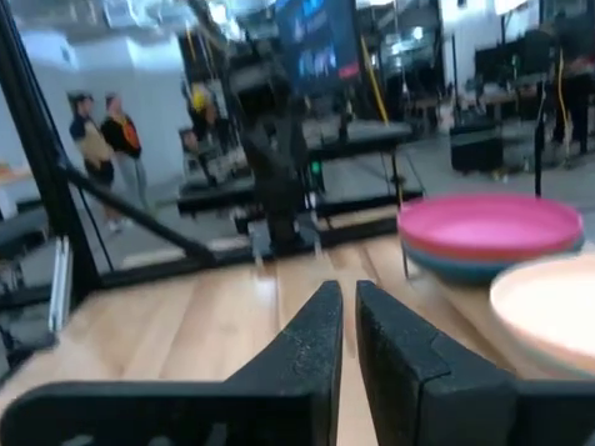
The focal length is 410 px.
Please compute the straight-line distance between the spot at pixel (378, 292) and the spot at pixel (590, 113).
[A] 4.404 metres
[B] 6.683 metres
A
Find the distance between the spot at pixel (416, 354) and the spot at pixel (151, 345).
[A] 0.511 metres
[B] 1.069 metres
A
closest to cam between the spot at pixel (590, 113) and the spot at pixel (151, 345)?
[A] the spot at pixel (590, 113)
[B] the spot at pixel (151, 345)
B
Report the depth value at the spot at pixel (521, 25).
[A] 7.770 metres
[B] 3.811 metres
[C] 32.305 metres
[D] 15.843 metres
B
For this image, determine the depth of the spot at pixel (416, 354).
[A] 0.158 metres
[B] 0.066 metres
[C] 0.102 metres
B
